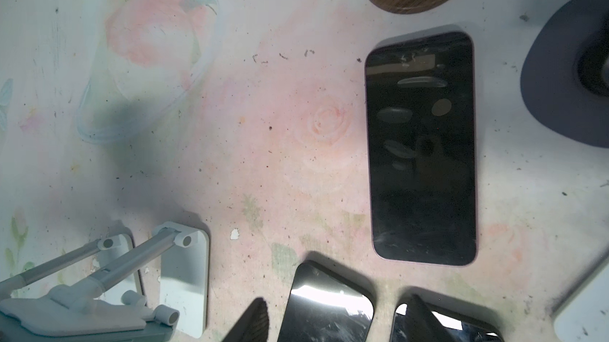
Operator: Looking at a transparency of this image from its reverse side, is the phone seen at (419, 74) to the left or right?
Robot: Left
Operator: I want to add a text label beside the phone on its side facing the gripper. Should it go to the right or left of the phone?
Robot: Left
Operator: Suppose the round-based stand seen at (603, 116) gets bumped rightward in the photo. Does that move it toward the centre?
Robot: No
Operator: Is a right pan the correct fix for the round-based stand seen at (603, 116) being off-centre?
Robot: Yes
